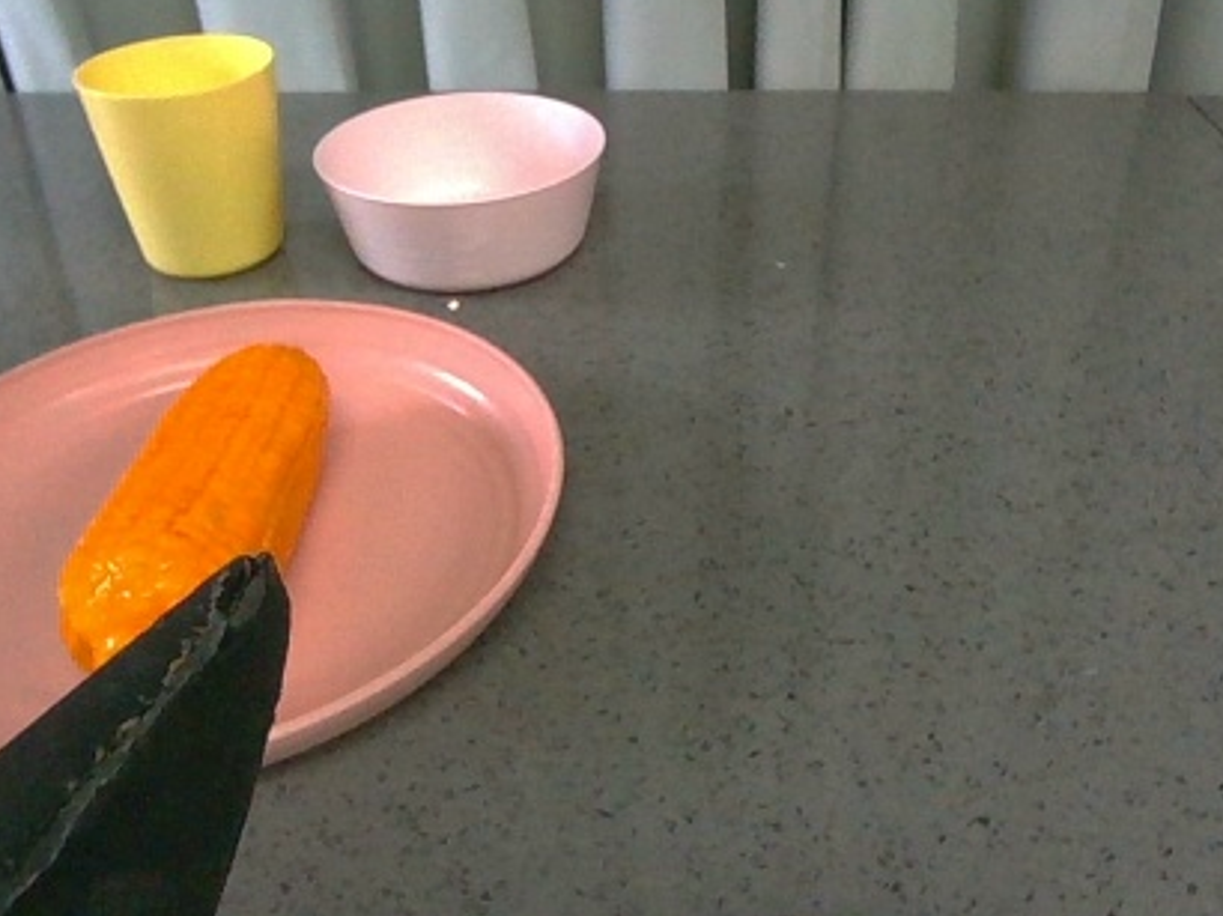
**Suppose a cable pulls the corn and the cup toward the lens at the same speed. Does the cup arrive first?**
no

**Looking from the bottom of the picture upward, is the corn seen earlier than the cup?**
yes

